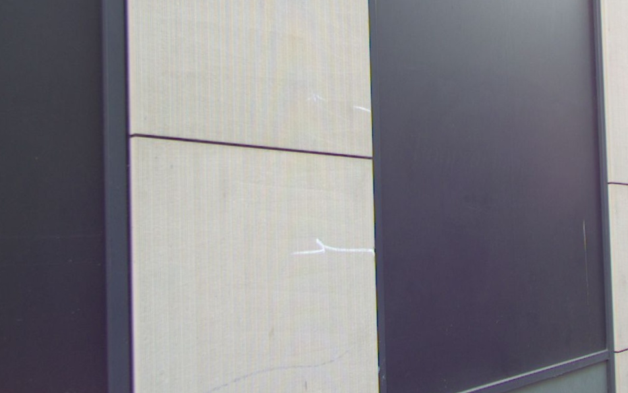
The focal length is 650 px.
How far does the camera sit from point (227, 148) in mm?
2173

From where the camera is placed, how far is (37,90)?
1.86m

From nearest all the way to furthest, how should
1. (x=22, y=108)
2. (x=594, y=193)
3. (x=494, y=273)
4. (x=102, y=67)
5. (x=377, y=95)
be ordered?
(x=22, y=108) < (x=102, y=67) < (x=377, y=95) < (x=494, y=273) < (x=594, y=193)

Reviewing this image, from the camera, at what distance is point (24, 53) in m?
1.83

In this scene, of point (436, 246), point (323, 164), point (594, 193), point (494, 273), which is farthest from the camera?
point (594, 193)

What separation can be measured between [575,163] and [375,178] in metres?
1.63

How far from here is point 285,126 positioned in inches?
91.7

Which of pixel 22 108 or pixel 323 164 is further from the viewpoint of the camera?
pixel 323 164

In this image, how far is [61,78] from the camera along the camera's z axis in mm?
1885

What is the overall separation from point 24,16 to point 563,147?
276 cm

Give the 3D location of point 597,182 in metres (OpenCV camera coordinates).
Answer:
(1.72, -0.08, 3.80)

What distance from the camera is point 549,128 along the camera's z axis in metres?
3.45

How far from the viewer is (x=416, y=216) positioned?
2.73m

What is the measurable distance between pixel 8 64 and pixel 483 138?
6.72 feet

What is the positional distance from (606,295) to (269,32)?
2689 mm

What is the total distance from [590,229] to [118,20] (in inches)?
114

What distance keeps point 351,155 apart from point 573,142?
170 cm

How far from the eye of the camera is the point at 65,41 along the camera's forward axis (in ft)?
6.25

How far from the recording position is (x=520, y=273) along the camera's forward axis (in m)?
3.19

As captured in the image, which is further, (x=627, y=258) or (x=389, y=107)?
(x=627, y=258)

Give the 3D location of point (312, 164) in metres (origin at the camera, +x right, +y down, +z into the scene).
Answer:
(0.00, -0.11, 2.38)

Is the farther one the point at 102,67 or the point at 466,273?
the point at 466,273

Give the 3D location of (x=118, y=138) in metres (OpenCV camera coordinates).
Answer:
(-0.55, -0.16, 1.98)
